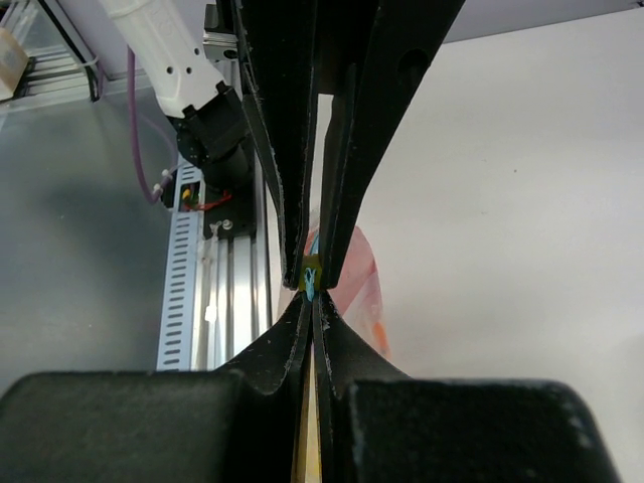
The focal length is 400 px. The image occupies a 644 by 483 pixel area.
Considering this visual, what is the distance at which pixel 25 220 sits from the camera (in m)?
0.57

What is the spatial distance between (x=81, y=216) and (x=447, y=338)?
1.714 feet

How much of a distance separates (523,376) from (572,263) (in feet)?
0.49

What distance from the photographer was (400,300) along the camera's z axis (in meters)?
0.44

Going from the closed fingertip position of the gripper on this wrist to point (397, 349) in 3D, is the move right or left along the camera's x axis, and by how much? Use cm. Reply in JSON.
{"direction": "right", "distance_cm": 8.4}

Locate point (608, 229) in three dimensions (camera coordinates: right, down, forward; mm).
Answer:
(336, -17, 457)

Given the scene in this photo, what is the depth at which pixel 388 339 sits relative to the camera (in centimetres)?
42.2

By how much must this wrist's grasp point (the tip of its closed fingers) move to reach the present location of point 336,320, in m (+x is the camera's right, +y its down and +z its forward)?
(0.008, 0.001, -0.038)

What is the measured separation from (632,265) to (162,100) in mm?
544

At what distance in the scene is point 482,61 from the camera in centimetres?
63.4

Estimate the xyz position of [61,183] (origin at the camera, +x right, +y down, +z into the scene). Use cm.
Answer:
(-40.3, -9.5, 60.5)

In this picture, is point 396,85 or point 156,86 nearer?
point 396,85

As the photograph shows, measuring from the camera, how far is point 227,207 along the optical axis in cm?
53.0

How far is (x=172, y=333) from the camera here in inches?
17.89

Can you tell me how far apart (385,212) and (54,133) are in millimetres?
586

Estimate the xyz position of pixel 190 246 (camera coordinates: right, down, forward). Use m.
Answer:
(-0.171, 0.002, 0.513)

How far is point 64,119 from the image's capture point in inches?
27.04

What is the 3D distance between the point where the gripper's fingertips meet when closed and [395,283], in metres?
0.32

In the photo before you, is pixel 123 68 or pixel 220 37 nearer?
pixel 220 37

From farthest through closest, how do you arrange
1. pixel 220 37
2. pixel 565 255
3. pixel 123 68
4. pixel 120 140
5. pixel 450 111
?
pixel 123 68 → pixel 120 140 → pixel 450 111 → pixel 565 255 → pixel 220 37

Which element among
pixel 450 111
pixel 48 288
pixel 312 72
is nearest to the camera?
pixel 312 72

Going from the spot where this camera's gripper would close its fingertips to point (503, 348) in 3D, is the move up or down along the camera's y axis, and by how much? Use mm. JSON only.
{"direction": "down", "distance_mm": 87}

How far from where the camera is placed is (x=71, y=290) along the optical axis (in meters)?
0.50

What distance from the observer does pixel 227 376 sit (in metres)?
0.03

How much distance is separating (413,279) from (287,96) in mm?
379

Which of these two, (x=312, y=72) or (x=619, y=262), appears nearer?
(x=312, y=72)

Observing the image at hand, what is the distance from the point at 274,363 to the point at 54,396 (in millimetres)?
51
